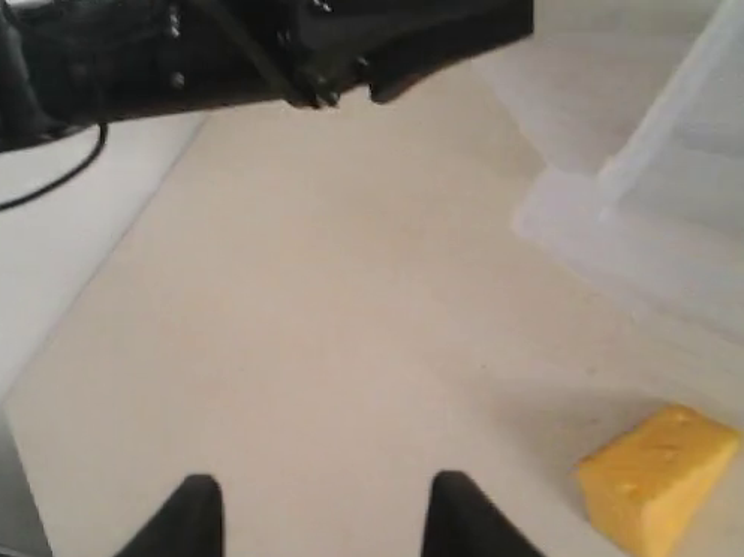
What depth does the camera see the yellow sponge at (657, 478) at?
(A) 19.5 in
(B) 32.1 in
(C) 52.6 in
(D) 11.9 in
(D) 11.9 in
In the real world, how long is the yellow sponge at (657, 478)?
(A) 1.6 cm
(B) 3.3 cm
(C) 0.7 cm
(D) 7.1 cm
(D) 7.1 cm
